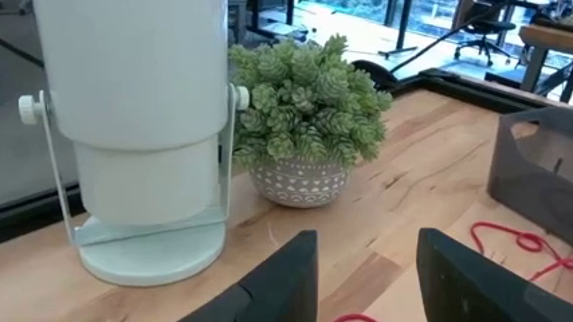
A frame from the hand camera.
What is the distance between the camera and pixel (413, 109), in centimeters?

66.2 cm

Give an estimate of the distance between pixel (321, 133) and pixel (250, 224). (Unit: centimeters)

9.9 cm

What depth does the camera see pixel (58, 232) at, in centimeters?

34.6 cm

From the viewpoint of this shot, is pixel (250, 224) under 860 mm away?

yes

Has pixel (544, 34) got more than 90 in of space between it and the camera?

no

